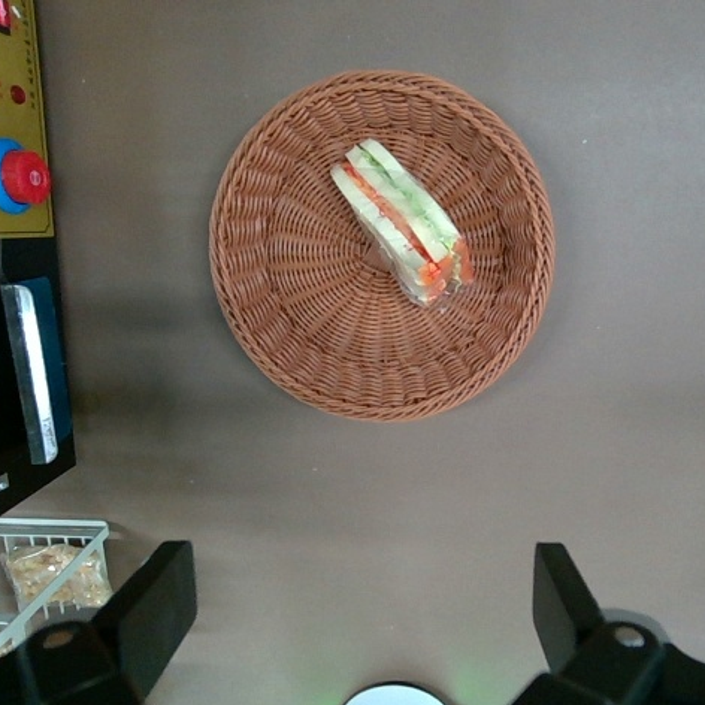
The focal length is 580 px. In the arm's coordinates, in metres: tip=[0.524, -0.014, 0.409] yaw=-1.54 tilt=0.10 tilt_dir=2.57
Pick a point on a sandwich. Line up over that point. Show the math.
Sandwich: at (423, 245)
Spot straight below the gripper: (420, 317)
Error right in the picture ≈ 0.007 m
Error up in the picture ≈ 0.071 m
Picture right, in the arm's axes = (cos(yaw), sin(yaw)) = (cos(-1.54), sin(-1.54)) = (0.031, -1.000)
Picture up, in the arm's axes = (-sin(yaw), cos(yaw)) = (1.000, 0.031)
Move = error right × picture right + error up × picture up = 0.007 × (0.031, -1.000) + 0.071 × (1.000, 0.031) = (0.071, -0.005) m
Goal = tip + move = (0.524, -0.014) + (0.071, -0.005) = (0.595, -0.019) m
Length of the move = √(0.071² + (-0.005)²) = 0.071 m
Lined up before moving (within 0.02 m)? 0.071 ≥ 0.02, so no
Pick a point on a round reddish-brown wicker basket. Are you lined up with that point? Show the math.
Round reddish-brown wicker basket: at (320, 314)
Spot straight below the gripper: (420, 317)
Error right in the picture ≈ -0.095 m
Error up in the picture ≈ 0.003 m
Picture right, in the arm's axes = (cos(yaw), sin(yaw)) = (cos(-1.54), sin(-1.54)) = (0.031, -1.000)
Picture up, in the arm's axes = (-sin(yaw), cos(yaw)) = (1.000, 0.031)
Move = error right × picture right + error up × picture up = -0.095 × (0.031, -1.000) + 0.003 × (1.000, 0.031) = (0.000, 0.095) m
Goal = tip + move = (0.524, -0.014) + (0.000, 0.095) = (0.524, 0.081) m
Length of the move = √(0.000² + 0.095²) = 0.095 m
Lined up (within 0.02 m)? 0.095 ≥ 0.02, so no
